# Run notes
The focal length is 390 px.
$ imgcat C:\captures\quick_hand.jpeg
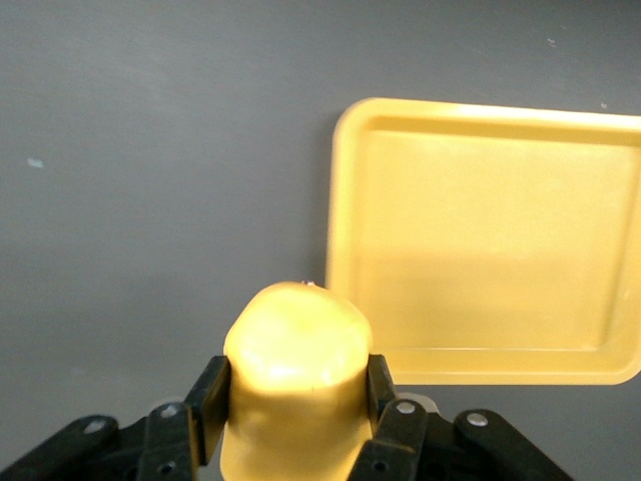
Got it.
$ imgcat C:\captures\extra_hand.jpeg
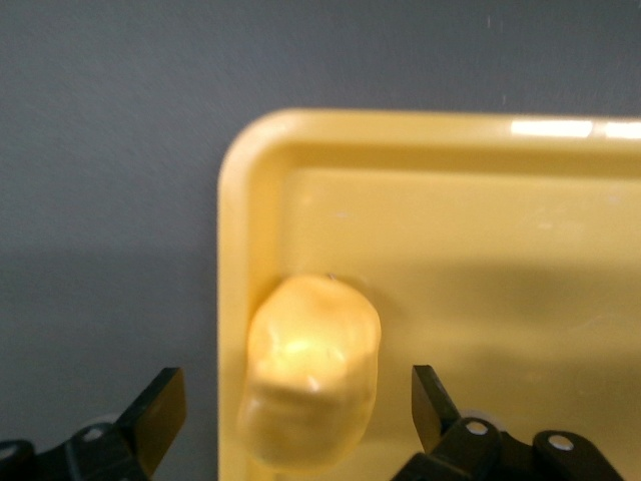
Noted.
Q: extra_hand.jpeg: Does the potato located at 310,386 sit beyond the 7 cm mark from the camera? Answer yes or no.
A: Yes.
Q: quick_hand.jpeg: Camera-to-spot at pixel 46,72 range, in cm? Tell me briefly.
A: 32.7 cm.
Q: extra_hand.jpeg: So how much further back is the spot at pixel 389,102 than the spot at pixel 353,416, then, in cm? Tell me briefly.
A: by 3.1 cm
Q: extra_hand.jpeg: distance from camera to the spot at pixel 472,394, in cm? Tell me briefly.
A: About 21.4 cm.
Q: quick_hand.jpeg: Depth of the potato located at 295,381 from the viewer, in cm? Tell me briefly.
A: Maybe 13.6 cm.
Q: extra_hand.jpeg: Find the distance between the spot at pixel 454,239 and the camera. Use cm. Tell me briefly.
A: Depth: 20.5 cm.
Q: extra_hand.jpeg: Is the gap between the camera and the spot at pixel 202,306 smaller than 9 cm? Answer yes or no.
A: No.
